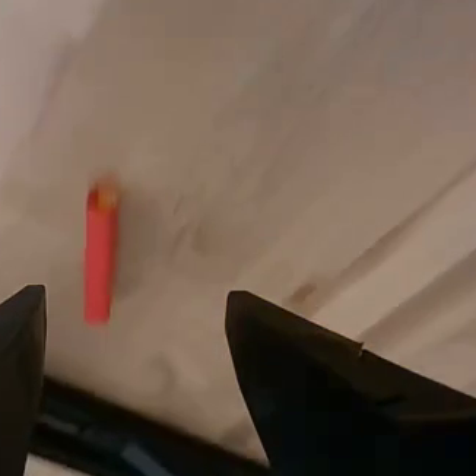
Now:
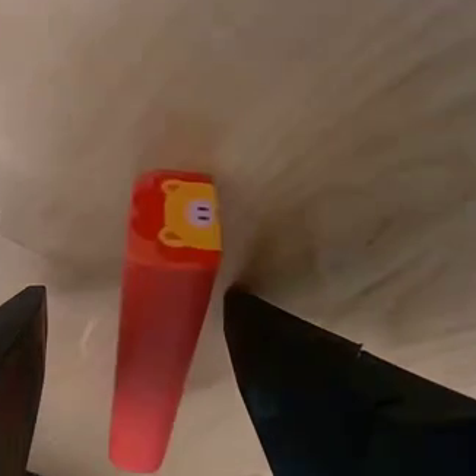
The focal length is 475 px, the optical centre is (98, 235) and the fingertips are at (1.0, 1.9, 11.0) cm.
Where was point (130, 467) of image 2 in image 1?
[93, 323]
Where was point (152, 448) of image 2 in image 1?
[102, 308]
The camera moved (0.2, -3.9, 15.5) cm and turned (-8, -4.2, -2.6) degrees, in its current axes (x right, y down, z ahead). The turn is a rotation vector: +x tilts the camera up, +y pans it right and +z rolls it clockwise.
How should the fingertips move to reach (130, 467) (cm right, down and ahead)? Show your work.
In image 1: (93, 323)
Lens distortion: small
Corrected for the turn = (93, 323) rotated by (8, 4.2, 2.6) degrees = (125, 256)
Parallax in y = 256 − 467 = -211 px
Pixels from centre = 256 − 235 = 21 px
Depth = (focal length × move down − pixels from centre × move ahead) / parallax = (475 × (-3.9) − 21 × 15.5) / (-211) = (-1852.5 − 325.5) / (-211) = -2178 / (-211) = 10.3 cm
Right of the camera = (x − centre x) × depth / focal length = (130 − 98) × 10.3 / 475 = 0.7 cm
Down from the camera = (y − centre y) × depth / focal length = (467 − 235) × 10.3 / 475 = 5.0 cm
Offset = (right, down, depth) − fingertips = (0.7, 5.0, 10.3) − (1.0, 1.9, 11.0) = (-0.3, 3.1, -0.7) cm
Between the fingers? no
